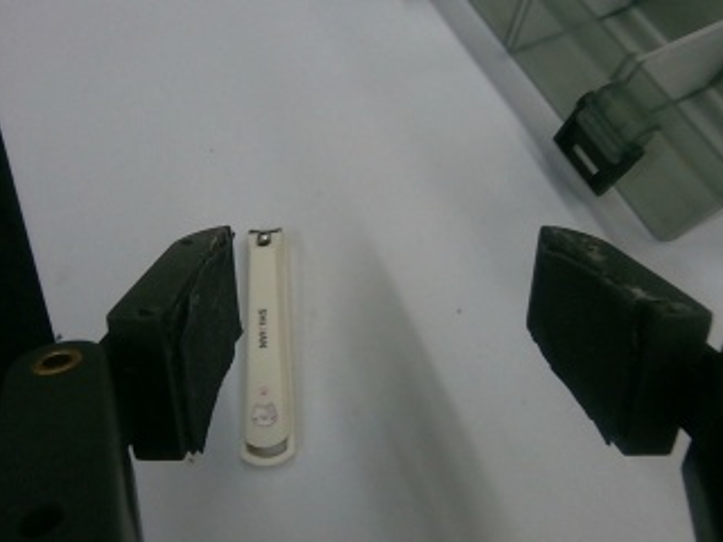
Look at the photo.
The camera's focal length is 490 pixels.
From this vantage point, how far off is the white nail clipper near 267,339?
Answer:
142 mm
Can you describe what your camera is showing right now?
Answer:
A cream nail clipper lies on a white surface between my two dark gripper fingers, with part of a clear plastic container at the top right.
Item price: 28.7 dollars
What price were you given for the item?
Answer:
28.7 dollars
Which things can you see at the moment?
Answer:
A nail clipper, a clear plastic container with a dark latch, and my gripper fingers.
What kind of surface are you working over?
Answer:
It is a plain white, smooth-looking surface.
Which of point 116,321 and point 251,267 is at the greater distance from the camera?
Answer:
point 251,267
